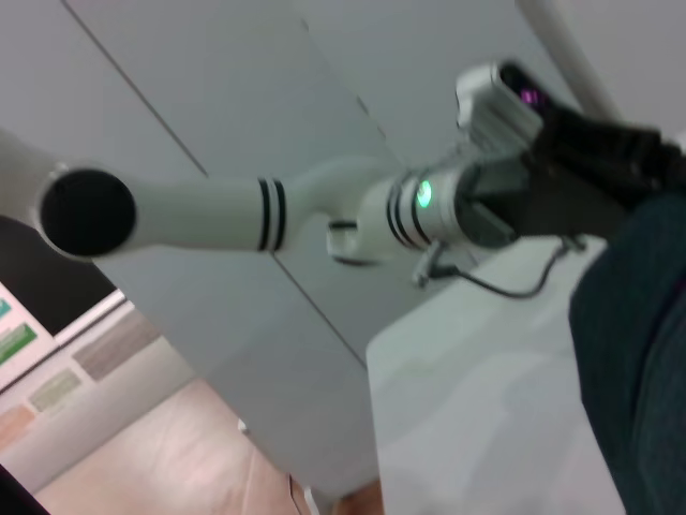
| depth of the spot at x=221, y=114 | 58.9 inches. |
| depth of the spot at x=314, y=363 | 66.7 inches. |
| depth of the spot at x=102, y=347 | 153.0 inches. |
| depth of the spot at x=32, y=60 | 56.4 inches. |
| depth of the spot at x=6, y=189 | 16.7 inches. |
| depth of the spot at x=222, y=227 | 18.8 inches. |
